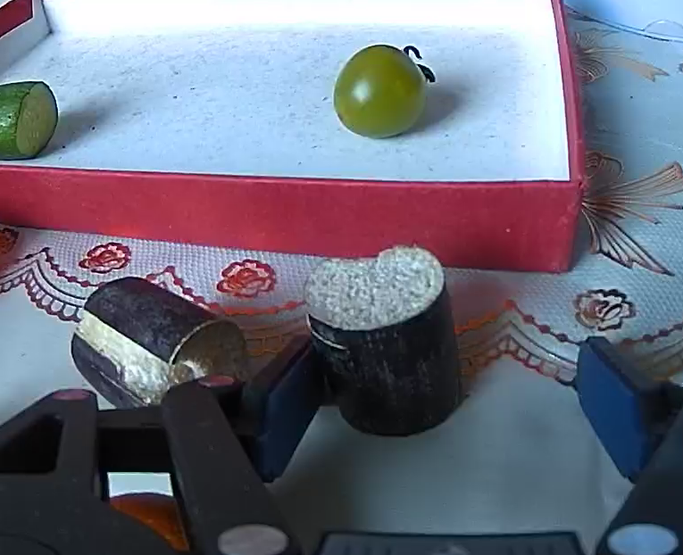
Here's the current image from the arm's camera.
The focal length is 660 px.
**Let me check the distance from the dark upright cut cylinder located at [393, 349] to the spot at [5, 277]. Answer in inches.**
6.0 inches.

**Let me check the distance from the spot at [80, 108] to the spot at [613, 417]. Answer in inches.**
11.0 inches.

**Let me check the distance from the spot at [536, 522] to the spot at [422, 438]. Answer in inches.**
1.3 inches.

